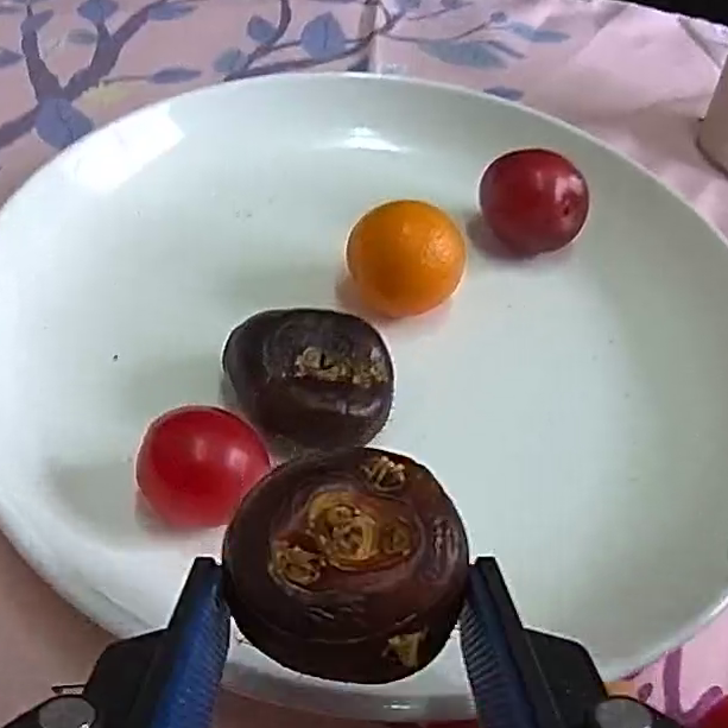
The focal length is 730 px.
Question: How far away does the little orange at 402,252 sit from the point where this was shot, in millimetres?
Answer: About 213 millimetres from the camera.

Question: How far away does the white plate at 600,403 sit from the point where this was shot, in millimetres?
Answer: About 221 millimetres from the camera.

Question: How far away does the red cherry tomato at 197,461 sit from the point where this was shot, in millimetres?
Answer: About 163 millimetres from the camera.

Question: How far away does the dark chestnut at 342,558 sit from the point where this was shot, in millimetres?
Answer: About 112 millimetres from the camera.

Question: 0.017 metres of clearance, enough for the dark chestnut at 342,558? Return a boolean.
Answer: false

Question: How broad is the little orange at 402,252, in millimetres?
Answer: Just about 36 millimetres.

